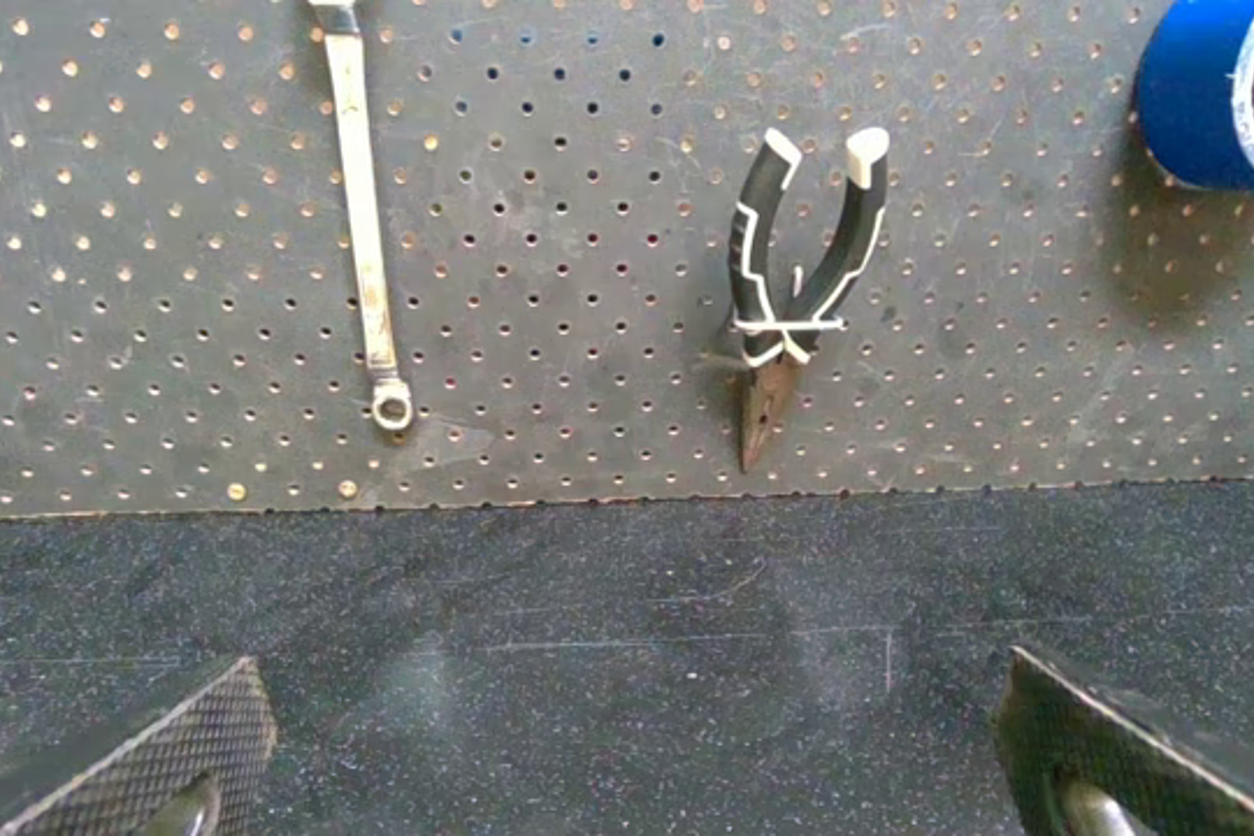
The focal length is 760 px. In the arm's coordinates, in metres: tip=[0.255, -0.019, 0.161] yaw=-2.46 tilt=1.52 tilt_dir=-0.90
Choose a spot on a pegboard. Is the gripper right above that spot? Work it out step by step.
Pegboard: at (1106, 333)
Going straight down, the gripper lands: below the image
Gap right in the image ≈ 0.226 m
Gap up in the image ≈ 0.284 m
Image right, in the arm's axes = (cos(yaw), sin(yaw)) = (cos(-2.46), sin(-2.46)) = (-0.777, -0.630)
Image up, in the arm's axes = (-sin(yaw), cos(yaw)) = (0.630, -0.777)
Move = gap right · image right + gap up · image up = 0.226 · (-0.777, -0.630) + 0.284 · (0.630, -0.777) = (0.003, -0.363) m
New position = tip + move = (0.255, -0.019) + (0.003, -0.363) = (0.258, -0.382) m
Distance to move = √(0.003² + (-0.363)²) = 0.363 m
Lined up (within 0.02 m)? 0.363 ≥ 0.02, so no
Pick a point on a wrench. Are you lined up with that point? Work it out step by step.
Wrench: at (393, 407)
Going straight down, the gripper lands: below the image
Gap right in the image ≈ -0.112 m
Gap up in the image ≈ 0.234 m
Image right, in the arm's axes = (cos(yaw), sin(yaw)) = (cos(-2.46), sin(-2.46)) = (-0.777, -0.630)
Image up, in the arm's axes = (-sin(yaw), cos(yaw)) = (0.630, -0.777)
Move = gap right · image right + gap up · image up = -0.112 · (-0.777, -0.630) + 0.234 · (0.630, -0.777) = (0.234, -0.111) m
New position = tip + move = (0.255, -0.019) + (0.234, -0.111) = (0.489, -0.130) m
Distance to move = √(0.234² + (-0.111)²) = 0.259 m
Lined up (within 0.02 m)? 0.259 ≥ 0.02, so no
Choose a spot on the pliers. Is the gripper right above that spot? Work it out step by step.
Pliers: at (781, 328)
Going straight down, the gripper lands: below the image
Gap right in the image ≈ 0.058 m
Gap up in the image ≈ 0.224 m
Image right, in the arm's axes = (cos(yaw), sin(yaw)) = (cos(-2.46), sin(-2.46)) = (-0.777, -0.630)
Image up, in the arm's axes = (-sin(yaw), cos(yaw)) = (0.630, -0.777)
Move = gap right · image right + gap up · image up = 0.058 · (-0.777, -0.630) + 0.224 · (0.630, -0.777) = (0.096, -0.211) m
New position = tip + move = (0.255, -0.019) + (0.096, -0.211) = (0.351, -0.230) m
Distance to move = √(0.096² + (-0.211)²) = 0.232 m
Lined up (within 0.02 m)? 0.232 ≥ 0.02, so no
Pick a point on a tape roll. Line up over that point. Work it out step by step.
Tape roll: at (1236, 131)
Going straight down, the gripper lands: below the image
Gap right in the image ≈ 0.218 m
Gap up in the image ≈ 0.243 m
Image right, in the arm's axes = (cos(yaw), sin(yaw)) = (cos(-2.46), sin(-2.46)) = (-0.777, -0.630)
Image up, in the arm's axes = (-sin(yaw), cos(yaw)) = (0.630, -0.777)
Move = gap right · image right + gap up · image up = 0.218 · (-0.777, -0.630) + 0.243 · (0.630, -0.777) = (-0.016, -0.326) m
New position = tip + move = (0.255, -0.019) + (-0.016, -0.326) = (0.239, -0.345) m
Distance to move = √((-0.016)² + (-0.326)²) = 0.326 m
Lined up already (within 0.02 m)? 0.326 ≥ 0.02, so no
